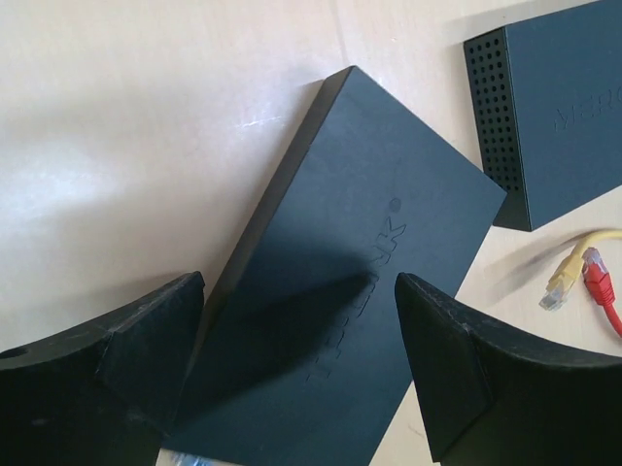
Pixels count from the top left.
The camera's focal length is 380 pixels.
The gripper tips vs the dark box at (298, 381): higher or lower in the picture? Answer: higher
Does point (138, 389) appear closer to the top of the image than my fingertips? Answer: no
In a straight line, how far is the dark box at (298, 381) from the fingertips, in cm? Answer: ~4 cm
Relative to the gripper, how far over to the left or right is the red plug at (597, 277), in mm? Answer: 194 mm to the right
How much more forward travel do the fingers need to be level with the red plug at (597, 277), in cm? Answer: ~5 cm
